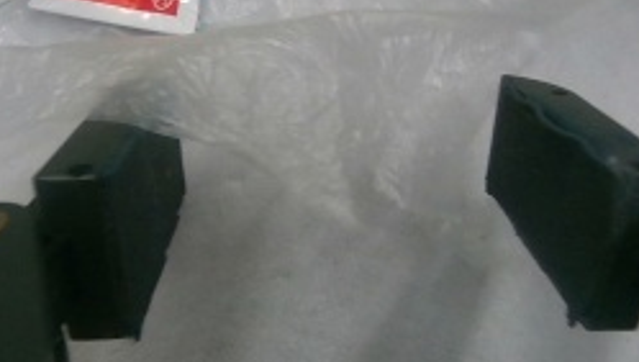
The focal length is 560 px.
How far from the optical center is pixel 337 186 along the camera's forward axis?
0.352ft

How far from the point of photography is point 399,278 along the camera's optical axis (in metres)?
0.10

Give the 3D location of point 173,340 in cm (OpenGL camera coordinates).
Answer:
(-2.4, -2.6, -9.3)

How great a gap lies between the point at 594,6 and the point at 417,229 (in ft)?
0.25

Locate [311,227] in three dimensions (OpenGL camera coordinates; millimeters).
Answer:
(-1, -8, -103)

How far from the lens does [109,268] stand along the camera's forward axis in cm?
6.7

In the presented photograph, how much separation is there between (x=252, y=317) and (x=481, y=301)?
4.1cm

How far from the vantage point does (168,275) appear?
0.10 meters

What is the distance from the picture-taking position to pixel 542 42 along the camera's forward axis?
12.8 cm

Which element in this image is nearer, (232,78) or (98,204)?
(98,204)

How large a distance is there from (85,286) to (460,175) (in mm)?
73

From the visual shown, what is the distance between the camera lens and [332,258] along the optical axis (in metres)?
0.10

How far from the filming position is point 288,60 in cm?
11.6

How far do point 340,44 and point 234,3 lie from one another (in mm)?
25

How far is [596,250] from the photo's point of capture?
6.9 cm

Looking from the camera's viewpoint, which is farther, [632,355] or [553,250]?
[632,355]
